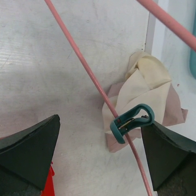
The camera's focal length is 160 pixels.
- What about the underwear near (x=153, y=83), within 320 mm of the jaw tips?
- Yes.
